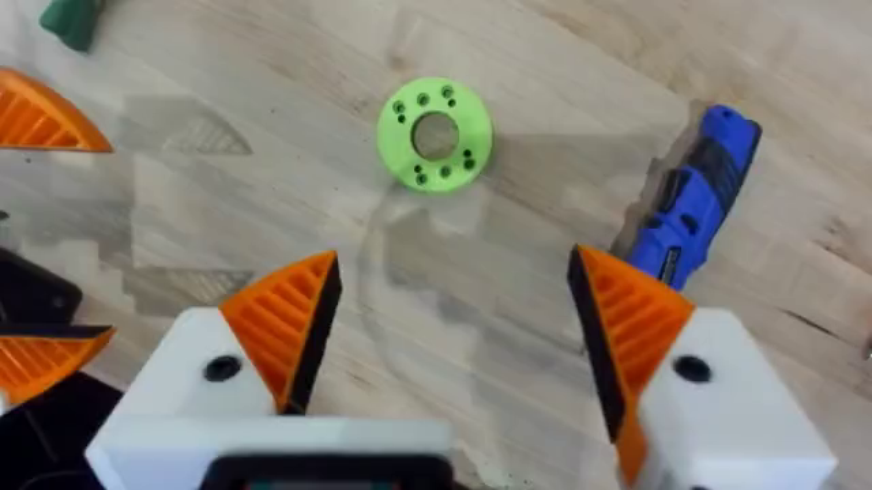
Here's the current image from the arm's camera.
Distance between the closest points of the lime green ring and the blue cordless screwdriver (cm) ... 12.8
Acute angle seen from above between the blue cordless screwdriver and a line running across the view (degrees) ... 65
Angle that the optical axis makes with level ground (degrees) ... 80
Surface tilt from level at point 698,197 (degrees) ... 15
